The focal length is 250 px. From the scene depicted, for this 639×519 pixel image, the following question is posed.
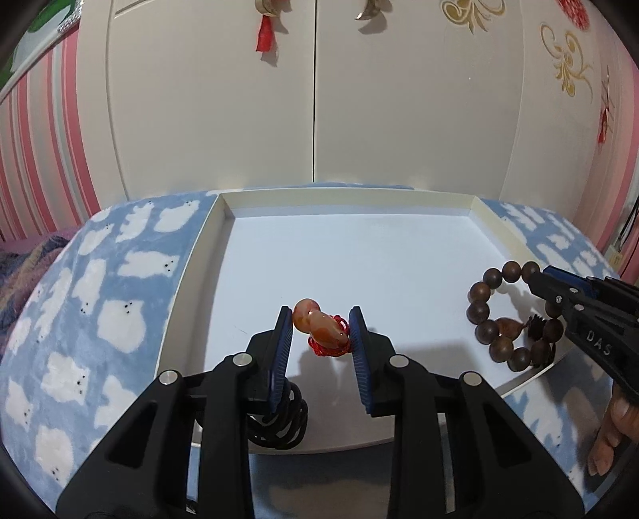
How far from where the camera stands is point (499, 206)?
35.3 centimetres

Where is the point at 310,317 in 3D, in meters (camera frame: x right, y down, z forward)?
(-0.004, 0.030, 0.114)

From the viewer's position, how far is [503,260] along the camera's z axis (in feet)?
0.768

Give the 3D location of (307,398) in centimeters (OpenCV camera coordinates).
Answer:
(-0.7, 8.5, 12.7)

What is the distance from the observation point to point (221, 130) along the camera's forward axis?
0.289m

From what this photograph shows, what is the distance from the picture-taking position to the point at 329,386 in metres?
0.134

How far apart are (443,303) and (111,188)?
19.55 inches

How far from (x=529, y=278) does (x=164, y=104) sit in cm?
46.4

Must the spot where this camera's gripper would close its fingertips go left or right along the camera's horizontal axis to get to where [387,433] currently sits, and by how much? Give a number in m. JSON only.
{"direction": "right", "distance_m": 0.039}

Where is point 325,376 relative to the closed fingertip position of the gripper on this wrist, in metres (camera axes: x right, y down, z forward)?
(0.004, 0.040, 0.008)

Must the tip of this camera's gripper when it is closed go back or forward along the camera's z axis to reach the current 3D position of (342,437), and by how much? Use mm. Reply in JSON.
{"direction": "back", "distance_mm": 22}

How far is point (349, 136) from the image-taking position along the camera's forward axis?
1.032 ft

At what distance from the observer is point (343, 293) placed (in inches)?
7.59

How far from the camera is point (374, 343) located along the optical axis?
0.091m

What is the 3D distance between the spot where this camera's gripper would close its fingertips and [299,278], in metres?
0.077

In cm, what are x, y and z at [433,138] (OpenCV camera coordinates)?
(17.9, -18.1, 32.4)

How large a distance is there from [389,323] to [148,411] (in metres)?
0.160

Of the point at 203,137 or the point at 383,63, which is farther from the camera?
the point at 203,137

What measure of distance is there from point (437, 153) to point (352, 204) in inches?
7.66

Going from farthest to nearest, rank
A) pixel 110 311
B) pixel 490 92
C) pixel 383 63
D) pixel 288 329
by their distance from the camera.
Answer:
pixel 490 92 → pixel 383 63 → pixel 110 311 → pixel 288 329

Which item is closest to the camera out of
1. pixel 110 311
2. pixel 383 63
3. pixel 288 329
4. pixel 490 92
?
pixel 288 329

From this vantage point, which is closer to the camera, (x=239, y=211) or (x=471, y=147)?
(x=239, y=211)

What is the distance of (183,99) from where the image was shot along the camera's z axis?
0.249 m

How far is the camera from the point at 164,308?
168mm

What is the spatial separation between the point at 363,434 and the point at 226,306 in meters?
0.132

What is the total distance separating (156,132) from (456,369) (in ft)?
1.442

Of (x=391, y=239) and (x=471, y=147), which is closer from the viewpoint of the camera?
(x=391, y=239)
